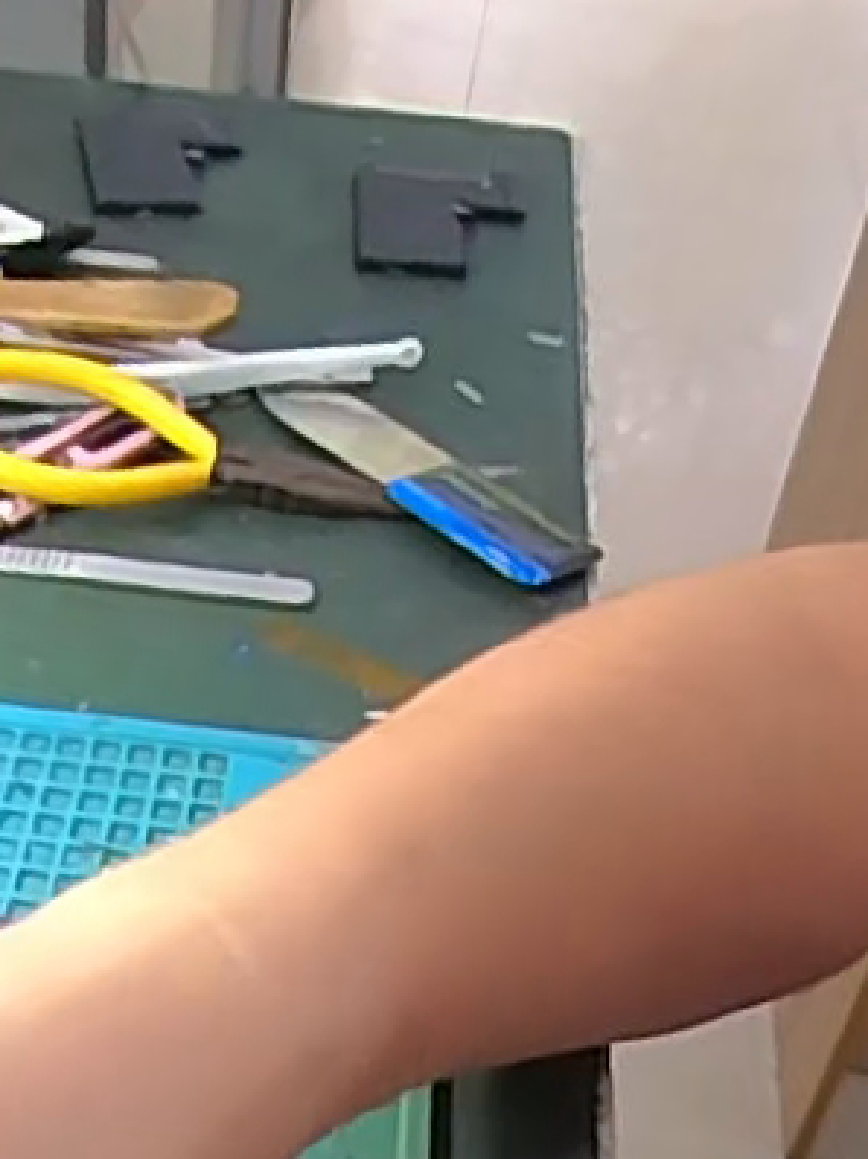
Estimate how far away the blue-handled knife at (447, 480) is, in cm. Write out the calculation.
Edge pixels: (297, 390), (574, 578)
Real size parallel to the image plane ≈ 9.3 cm
Apparent size = √((574 − 297)² + (578 − 390)²) = 335 px
Focal length ≈ 1680 px
Distance = focal length × real size ÷ apparent size = 1680 × 9.3 ÷ 335 = 46.6 cm
